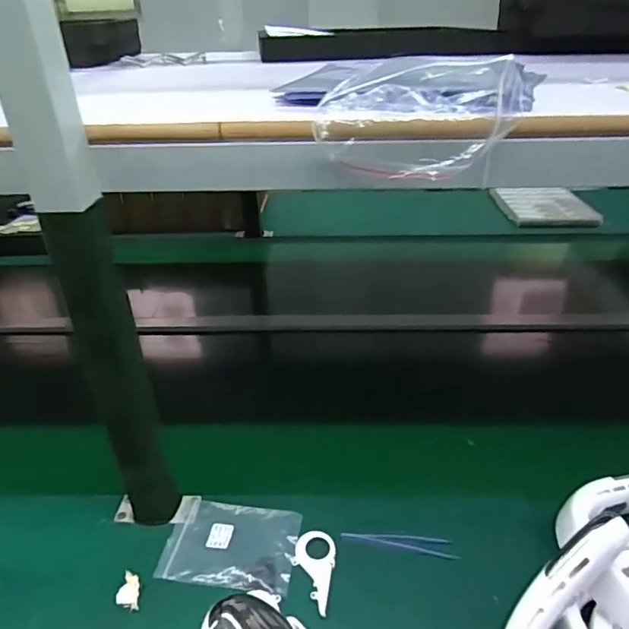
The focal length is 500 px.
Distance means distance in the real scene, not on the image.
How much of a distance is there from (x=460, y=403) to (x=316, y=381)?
0.391 m

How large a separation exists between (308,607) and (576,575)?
10.21 inches

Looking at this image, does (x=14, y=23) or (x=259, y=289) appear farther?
(x=259, y=289)

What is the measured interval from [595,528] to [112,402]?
1.550ft

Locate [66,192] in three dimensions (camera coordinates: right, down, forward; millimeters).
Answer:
(-199, -98, 404)

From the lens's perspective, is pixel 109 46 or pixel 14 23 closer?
pixel 14 23

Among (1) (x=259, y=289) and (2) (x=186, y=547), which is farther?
(1) (x=259, y=289)

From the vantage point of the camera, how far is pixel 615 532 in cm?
43.8

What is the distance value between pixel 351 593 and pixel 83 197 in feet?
1.526

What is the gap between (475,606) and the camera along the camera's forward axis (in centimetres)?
52.3

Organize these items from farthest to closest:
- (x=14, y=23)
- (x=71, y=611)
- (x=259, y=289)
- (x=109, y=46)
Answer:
(x=259, y=289), (x=109, y=46), (x=71, y=611), (x=14, y=23)

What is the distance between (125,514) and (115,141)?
0.450 meters

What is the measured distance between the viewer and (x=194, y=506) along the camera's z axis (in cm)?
63.5

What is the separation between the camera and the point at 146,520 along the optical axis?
2.045 ft

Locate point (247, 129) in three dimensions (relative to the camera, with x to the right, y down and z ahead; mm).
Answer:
(-55, -151, 410)

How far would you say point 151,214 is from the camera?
5.006 ft

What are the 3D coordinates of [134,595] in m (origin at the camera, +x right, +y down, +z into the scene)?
(-0.193, 0.300, 0.538)

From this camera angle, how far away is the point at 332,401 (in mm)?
1375

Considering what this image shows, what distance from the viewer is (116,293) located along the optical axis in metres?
0.488

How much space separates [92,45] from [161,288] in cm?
66.6

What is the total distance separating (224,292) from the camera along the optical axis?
1.511 meters

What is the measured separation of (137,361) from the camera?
52.6 centimetres

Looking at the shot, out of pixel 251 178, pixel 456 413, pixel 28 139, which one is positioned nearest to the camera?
pixel 28 139
